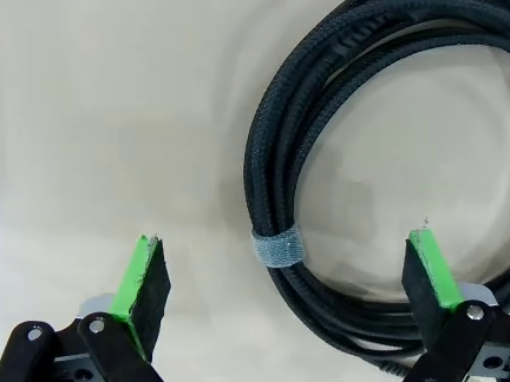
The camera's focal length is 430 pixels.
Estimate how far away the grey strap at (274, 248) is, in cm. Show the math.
Physical span ≈ 1.7 cm
Edge pixels: (255, 252), (302, 243)
Apparent span = √((302 − 255)² + (252 − 243)²) = 48 px
Depth = focal length × physical span ÷ apparent span = 430 × 1.7 ÷ 48 = 15.2 cm
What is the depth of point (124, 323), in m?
0.097
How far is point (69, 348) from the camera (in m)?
0.089
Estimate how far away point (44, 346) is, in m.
0.083
